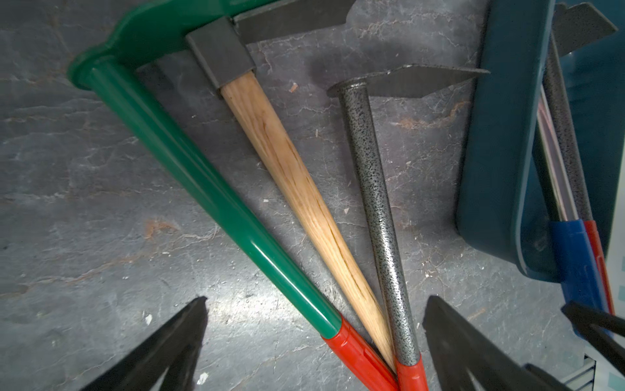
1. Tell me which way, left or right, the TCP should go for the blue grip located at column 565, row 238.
right
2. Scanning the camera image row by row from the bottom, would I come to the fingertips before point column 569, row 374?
no
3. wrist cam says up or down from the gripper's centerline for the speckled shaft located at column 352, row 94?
up
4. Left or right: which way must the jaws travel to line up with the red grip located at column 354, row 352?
right
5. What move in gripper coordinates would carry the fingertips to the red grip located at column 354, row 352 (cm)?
right 3.5 / down 11.3 / forward 4.6
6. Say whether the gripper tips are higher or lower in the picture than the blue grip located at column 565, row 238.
lower
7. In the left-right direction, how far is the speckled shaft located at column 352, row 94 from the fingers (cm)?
right 2.8
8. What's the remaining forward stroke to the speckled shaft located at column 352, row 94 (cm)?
10.9
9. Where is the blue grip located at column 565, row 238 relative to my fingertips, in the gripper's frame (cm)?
right 26.0 / down 5.6 / forward 11.8
